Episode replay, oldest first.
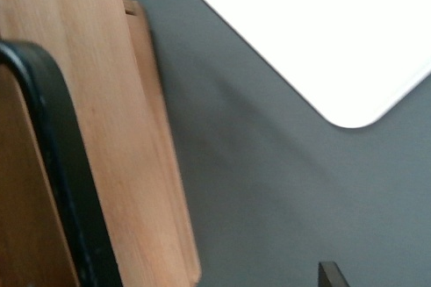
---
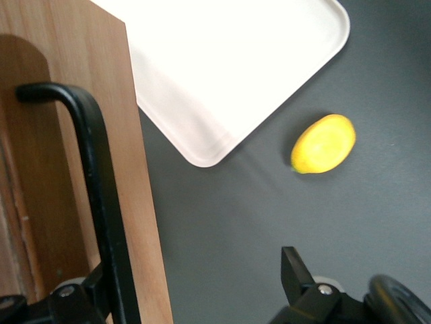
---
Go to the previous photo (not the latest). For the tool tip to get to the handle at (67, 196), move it 4.2 cm left, 4.6 cm up and 4.6 cm back.
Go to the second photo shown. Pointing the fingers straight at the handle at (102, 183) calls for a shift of 3.9 cm left and 5.0 cm up.
